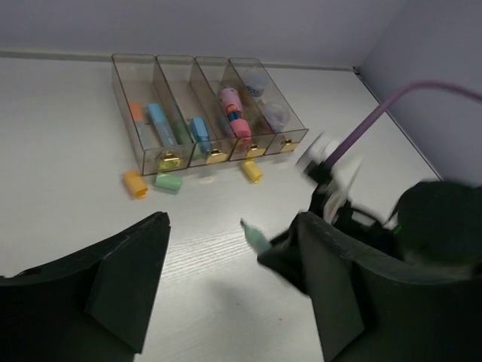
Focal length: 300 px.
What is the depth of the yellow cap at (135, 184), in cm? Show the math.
Real span ≈ 4.6 cm
Edge pixels: (128, 171), (143, 198)
Span in the image = sqrt((143 - 128)^2 + (198 - 171)^2) = 31 px
Depth = focal length * real span / span in the image = 300 * 4.6 / 31 = 44.5 cm
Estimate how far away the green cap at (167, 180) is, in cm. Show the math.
Real span ≈ 4.0 cm
Edge pixels: (156, 178), (181, 184)
Span in the image = sqrt((181 - 156)^2 + (184 - 178)^2) = 26 px
Depth = focal length * real span / span in the image = 300 * 4.0 / 26 = 46.2 cm
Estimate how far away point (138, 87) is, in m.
0.560
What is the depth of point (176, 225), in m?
0.435
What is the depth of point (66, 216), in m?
0.389
